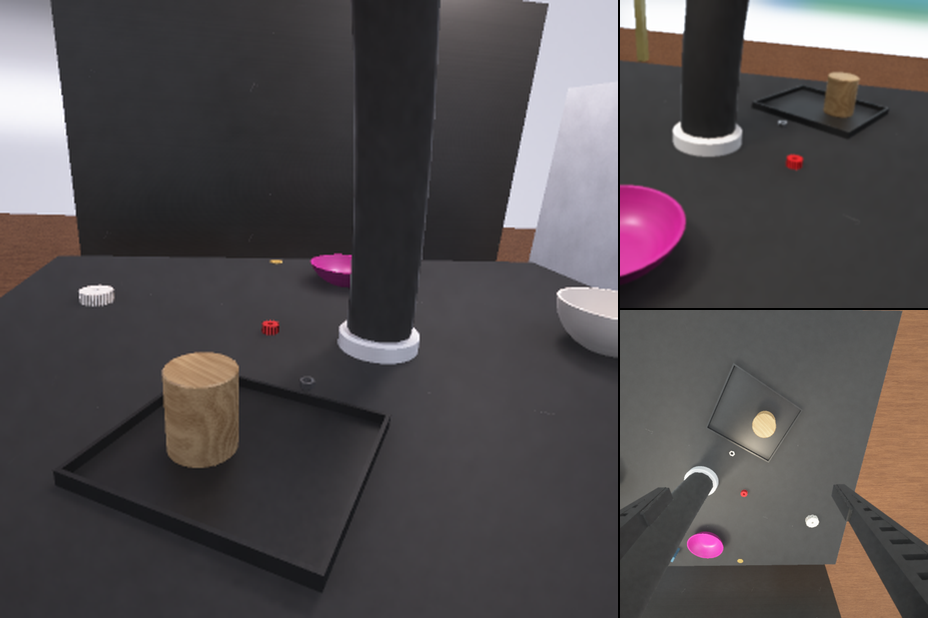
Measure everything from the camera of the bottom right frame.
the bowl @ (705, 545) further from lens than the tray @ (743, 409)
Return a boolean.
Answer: True
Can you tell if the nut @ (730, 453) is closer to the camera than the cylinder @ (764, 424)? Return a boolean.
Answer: False
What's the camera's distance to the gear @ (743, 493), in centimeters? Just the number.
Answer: 47.3
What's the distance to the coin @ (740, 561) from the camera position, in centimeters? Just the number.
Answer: 60.3
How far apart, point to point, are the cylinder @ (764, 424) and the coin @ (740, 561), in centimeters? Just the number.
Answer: 55.1
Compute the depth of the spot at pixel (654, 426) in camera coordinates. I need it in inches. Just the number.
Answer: 15.3
